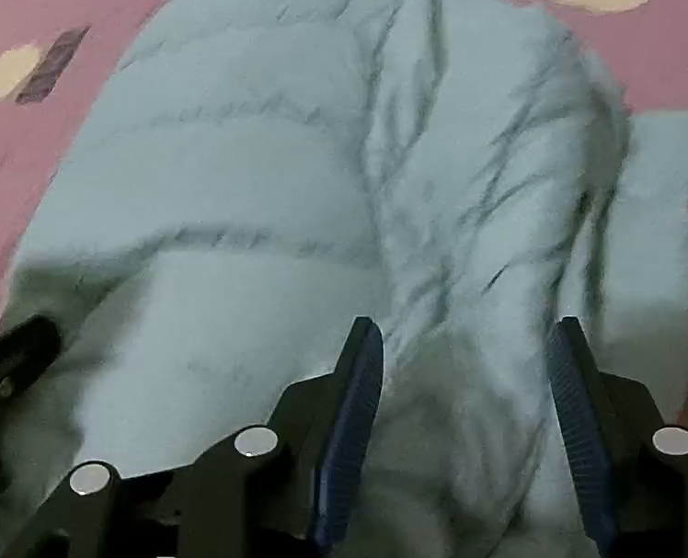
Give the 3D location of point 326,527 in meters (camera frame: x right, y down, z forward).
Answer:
(-0.004, 0.035, 0.074)

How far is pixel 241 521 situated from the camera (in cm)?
6.9

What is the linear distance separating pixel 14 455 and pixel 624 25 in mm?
369

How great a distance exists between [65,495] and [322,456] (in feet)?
0.132

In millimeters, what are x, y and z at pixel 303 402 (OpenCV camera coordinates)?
(-7, 21, 95)

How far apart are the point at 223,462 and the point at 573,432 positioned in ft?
0.188

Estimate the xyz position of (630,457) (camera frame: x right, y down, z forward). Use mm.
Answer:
(40, 27, 72)

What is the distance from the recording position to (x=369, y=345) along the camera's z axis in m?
0.110

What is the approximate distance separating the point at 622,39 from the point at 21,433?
0.345 metres

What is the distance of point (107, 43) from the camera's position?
37.5 centimetres

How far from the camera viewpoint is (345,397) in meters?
0.095

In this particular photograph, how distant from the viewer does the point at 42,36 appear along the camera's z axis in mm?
418

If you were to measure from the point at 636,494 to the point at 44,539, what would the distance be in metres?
0.083

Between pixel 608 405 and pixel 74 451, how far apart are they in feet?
0.534

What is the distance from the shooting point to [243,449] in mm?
83

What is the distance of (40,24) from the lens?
43.6 centimetres

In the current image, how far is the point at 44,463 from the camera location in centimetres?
17.1

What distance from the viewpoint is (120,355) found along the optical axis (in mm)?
178
